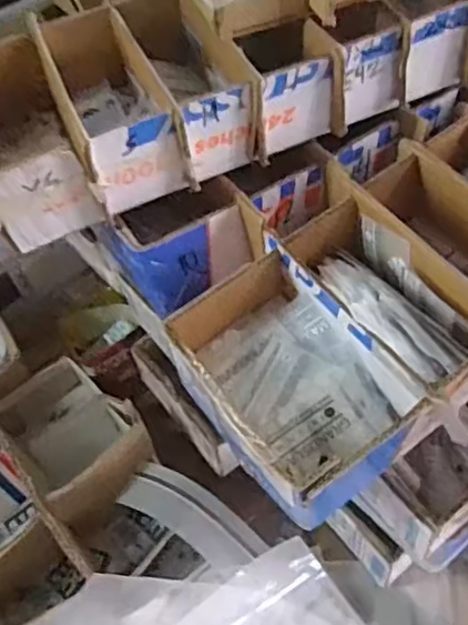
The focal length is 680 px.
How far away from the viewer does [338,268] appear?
48.6 cm

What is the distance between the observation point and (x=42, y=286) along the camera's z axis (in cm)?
93.3

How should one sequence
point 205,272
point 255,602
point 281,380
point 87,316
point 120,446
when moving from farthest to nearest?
point 87,316, point 120,446, point 255,602, point 205,272, point 281,380

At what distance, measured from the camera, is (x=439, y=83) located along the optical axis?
54.5cm

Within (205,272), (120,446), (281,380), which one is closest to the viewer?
(281,380)

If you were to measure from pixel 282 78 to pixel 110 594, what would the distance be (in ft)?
1.367

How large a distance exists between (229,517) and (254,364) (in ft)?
0.826

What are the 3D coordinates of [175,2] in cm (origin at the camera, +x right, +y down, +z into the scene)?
(-4.9, -26.1, 56.0)

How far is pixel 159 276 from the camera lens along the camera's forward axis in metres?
0.507

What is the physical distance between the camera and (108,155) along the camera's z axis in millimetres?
455

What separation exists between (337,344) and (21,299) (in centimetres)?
55.6

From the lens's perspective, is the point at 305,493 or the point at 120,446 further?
the point at 120,446

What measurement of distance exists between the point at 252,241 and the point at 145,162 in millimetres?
100

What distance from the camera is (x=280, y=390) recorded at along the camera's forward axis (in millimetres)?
462

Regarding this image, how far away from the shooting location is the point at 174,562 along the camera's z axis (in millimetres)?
684

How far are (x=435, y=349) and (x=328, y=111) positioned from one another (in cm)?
19.9

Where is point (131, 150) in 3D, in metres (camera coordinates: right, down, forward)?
(-0.070, -0.110, 0.458)

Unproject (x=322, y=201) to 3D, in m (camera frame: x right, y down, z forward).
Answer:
(0.072, -0.091, 0.544)

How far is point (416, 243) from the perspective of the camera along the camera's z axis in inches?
18.57

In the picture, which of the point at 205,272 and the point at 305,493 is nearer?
the point at 305,493

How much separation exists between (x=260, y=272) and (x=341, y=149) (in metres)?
0.130

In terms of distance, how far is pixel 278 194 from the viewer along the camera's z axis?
52.3 centimetres

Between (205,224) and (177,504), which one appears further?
(177,504)
